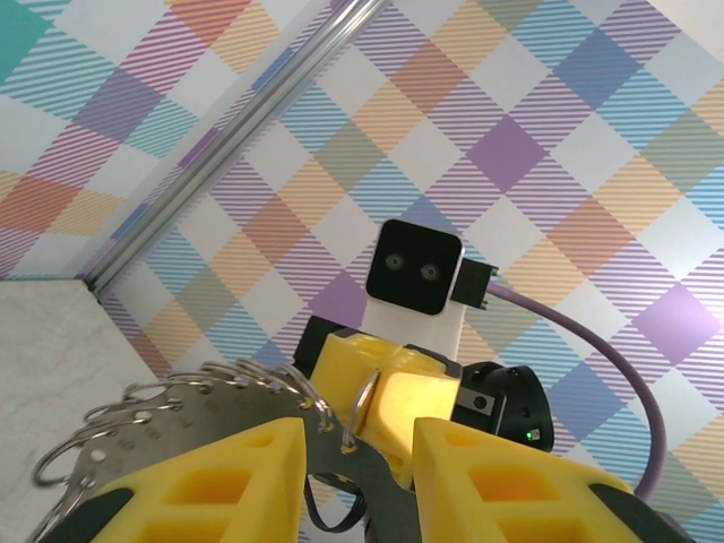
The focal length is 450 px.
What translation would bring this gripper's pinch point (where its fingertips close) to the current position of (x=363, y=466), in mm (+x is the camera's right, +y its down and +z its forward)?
(2, 30, 56)

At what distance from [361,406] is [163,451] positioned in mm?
72

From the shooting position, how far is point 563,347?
67.0cm

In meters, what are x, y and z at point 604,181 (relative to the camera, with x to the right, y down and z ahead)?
(0.370, -0.136, 0.655)

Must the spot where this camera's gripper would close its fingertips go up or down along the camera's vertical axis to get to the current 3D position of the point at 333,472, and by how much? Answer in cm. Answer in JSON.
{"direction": "down", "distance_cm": 3.5}

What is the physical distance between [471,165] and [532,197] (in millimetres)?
105

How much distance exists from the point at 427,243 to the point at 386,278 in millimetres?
26

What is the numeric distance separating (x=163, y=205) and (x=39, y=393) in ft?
1.170

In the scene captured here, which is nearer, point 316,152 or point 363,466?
point 363,466

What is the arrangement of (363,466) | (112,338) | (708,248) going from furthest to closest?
(112,338)
(708,248)
(363,466)

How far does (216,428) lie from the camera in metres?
0.147

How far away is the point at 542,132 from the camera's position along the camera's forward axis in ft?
2.206

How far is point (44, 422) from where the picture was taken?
0.510m

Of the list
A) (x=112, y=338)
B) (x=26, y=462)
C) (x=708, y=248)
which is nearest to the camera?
(x=26, y=462)

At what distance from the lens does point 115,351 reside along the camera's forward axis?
0.690m

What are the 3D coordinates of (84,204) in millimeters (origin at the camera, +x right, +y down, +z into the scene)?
(-397, -101, 645)

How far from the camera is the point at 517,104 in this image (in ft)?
2.230

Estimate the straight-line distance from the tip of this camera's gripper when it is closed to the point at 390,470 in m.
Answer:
0.055

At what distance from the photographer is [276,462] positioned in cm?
7.1

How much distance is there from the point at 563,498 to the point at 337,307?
683mm

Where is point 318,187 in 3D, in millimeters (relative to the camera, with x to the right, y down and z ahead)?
(-62, -144, 746)

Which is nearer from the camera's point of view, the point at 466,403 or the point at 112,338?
the point at 466,403

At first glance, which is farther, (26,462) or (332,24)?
(332,24)

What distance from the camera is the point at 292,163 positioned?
755 millimetres

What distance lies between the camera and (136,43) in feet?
1.648

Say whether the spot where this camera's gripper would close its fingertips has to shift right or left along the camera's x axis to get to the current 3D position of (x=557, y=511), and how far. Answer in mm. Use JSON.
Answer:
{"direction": "right", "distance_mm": 26}

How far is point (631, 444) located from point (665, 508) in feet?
0.335
